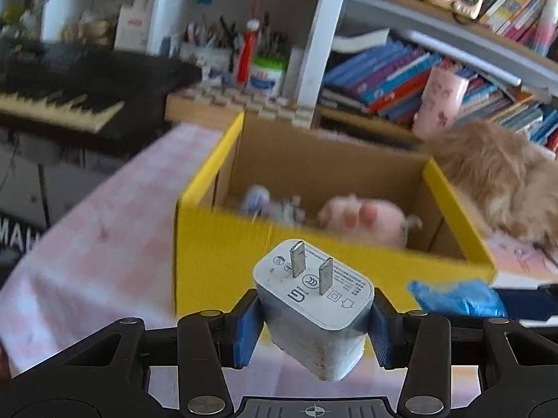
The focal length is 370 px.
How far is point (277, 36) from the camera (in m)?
0.91
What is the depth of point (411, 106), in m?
0.82
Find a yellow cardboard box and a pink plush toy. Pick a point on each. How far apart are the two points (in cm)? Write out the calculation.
Yellow cardboard box: pixel (226, 257), depth ≈ 24.7 cm
Pink plush toy: pixel (360, 216), depth ≈ 36.4 cm
Gap in the image plane ≈ 10.7 cm
Depth gap = 36.4 − 24.7 = 11.7 cm
Distance = √(gap in the image plane² + depth gap²) = √(10.7² + 11.7²) = 15.9 cm
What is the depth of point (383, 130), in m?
0.81
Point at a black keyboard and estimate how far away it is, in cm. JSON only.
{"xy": [27, 82], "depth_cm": 58.8}
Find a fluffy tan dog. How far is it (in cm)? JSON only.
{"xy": [519, 181], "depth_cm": 58.6}
